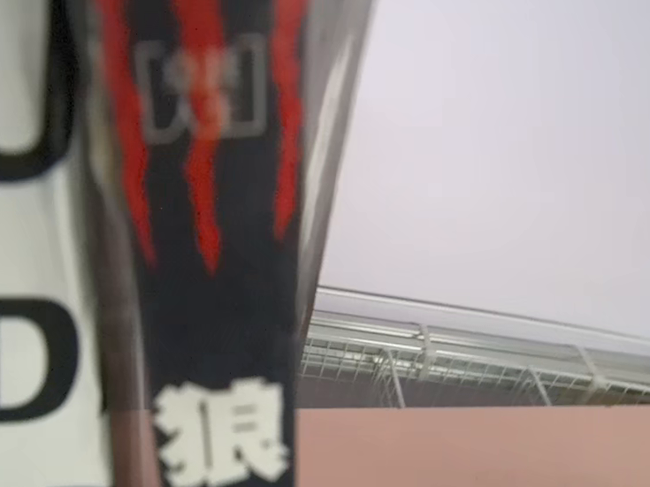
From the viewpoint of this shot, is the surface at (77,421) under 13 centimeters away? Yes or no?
Yes
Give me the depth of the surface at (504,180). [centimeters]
44.3 centimeters
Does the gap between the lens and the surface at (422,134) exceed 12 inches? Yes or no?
Yes
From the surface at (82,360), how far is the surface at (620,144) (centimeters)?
44.4 centimeters
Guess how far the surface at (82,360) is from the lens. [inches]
2.2 inches
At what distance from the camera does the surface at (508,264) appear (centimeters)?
47.0 centimeters
